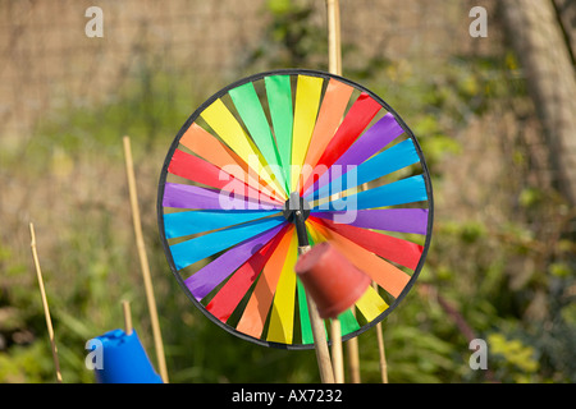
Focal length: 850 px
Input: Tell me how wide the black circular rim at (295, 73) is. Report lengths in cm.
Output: 28.7 cm
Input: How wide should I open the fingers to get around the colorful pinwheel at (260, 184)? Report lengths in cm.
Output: 29.2 cm
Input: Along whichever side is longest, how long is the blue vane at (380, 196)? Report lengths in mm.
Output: 122 mm
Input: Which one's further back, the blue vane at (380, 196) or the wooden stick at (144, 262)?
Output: the wooden stick
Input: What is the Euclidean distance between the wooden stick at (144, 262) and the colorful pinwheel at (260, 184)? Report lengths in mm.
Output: 244 mm
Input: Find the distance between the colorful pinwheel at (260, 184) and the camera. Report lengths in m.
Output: 0.891 m
